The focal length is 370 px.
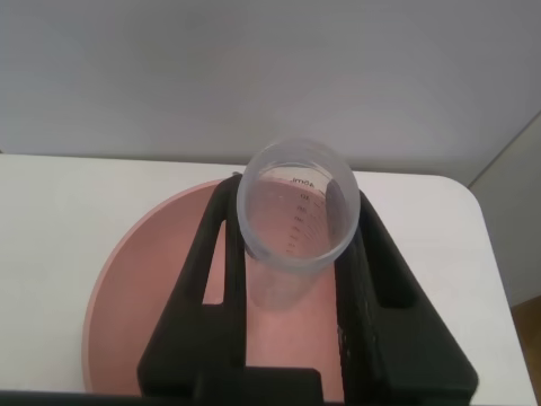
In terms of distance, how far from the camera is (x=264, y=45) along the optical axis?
0.670ft

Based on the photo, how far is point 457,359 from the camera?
71 mm

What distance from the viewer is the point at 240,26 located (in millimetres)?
194

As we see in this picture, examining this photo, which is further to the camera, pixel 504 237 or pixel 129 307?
pixel 504 237

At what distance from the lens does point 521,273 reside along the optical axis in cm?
59.8

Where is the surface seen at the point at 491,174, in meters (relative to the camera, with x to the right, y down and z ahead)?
(0.188, -0.024, 0.317)

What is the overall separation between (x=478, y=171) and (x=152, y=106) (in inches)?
10.52

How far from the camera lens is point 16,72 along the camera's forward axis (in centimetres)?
22.0

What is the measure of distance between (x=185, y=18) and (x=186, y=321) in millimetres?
167

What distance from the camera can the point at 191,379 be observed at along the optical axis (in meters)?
0.067

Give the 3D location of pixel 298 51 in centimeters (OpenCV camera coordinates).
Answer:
(1.5, -8.5, 20.8)

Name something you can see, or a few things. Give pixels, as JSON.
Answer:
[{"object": "clear test tube", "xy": [295, 214]}]

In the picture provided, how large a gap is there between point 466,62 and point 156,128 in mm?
204

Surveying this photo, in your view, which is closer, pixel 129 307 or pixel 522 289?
pixel 129 307

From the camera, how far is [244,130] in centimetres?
26.5

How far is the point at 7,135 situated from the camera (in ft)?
0.897

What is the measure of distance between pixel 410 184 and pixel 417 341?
0.242 metres

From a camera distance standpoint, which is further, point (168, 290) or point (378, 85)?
point (378, 85)
